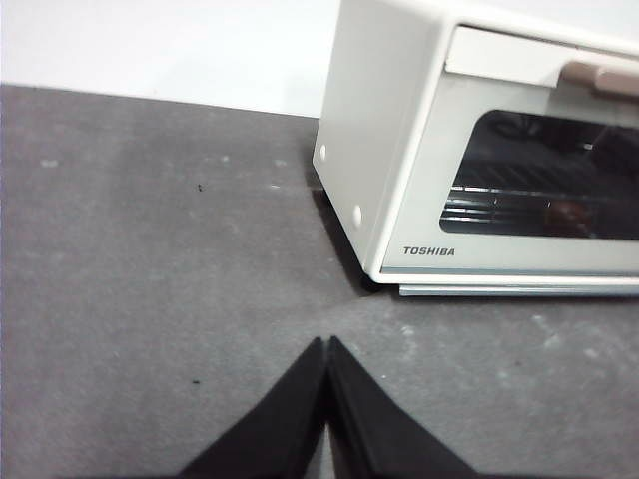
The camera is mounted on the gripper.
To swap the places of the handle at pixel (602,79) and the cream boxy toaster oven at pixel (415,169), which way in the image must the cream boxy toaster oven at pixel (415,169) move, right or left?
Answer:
Right.
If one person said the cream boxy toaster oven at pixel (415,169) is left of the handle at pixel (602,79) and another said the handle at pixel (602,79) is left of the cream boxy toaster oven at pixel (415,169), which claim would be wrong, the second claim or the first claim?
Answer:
The second claim.
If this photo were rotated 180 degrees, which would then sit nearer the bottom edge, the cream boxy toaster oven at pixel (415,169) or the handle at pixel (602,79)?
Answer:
The handle.
